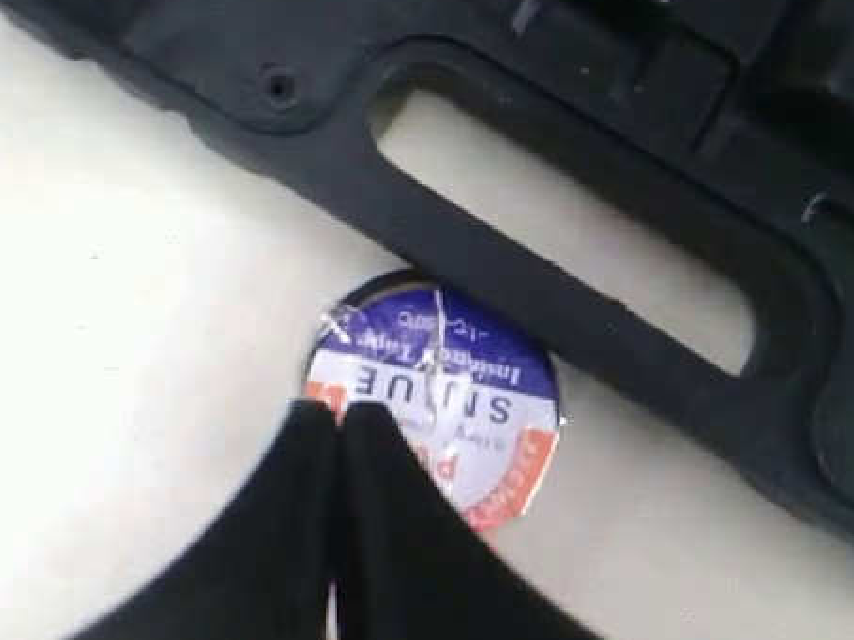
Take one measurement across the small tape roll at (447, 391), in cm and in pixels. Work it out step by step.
Real span ≈ 5.3 cm
Edges: (337, 306), (547, 469)
Apparent span = √((547 - 337)² + (469 - 306)²) = 266 px
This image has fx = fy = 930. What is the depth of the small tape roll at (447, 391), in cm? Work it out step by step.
Depth = focal length · real span / apparent span = 930 · 5.3 / 266 = 18.5 cm
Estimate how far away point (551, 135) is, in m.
0.189
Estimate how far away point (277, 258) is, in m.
0.199
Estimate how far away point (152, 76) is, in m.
0.176
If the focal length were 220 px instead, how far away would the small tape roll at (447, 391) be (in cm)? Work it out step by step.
Depth = focal length · real span / apparent span = 220 · 5.3 / 266 = 4.4 cm
